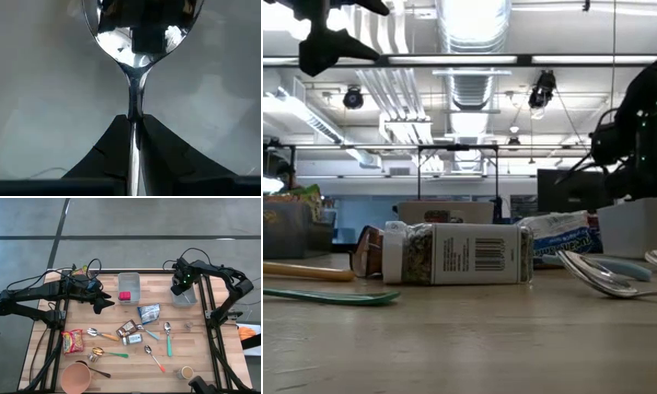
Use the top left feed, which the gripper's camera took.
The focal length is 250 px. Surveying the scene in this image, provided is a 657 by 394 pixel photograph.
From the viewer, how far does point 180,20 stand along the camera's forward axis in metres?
0.095

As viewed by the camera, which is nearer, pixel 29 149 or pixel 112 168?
pixel 112 168

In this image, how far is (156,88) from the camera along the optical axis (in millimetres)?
125

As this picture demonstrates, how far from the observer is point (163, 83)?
0.123 meters

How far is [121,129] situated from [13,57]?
0.075 m

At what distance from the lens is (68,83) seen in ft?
0.423

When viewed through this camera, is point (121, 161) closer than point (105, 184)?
No

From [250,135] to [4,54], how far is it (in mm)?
135

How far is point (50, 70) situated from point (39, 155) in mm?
54

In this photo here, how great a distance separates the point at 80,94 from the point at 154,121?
0.165ft

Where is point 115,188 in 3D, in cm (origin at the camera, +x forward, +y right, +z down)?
(3.6, -0.2, 1.3)

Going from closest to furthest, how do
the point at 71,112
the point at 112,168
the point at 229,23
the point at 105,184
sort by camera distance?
the point at 105,184 → the point at 112,168 → the point at 229,23 → the point at 71,112

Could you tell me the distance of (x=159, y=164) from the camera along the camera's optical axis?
0.236 feet

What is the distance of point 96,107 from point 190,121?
0.162 feet

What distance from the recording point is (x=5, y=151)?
0.148 meters

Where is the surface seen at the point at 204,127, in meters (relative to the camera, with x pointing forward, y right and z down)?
(0.133, 0.038, 0.015)

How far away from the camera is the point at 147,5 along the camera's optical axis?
0.298 feet

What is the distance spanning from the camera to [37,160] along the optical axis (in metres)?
0.149

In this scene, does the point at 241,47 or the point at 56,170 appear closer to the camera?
the point at 241,47

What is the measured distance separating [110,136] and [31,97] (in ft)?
0.230

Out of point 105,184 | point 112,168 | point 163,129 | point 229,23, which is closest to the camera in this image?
point 105,184

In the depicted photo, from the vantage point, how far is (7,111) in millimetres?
138

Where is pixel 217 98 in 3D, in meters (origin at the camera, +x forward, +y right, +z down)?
(0.126, 0.043, 0.000)
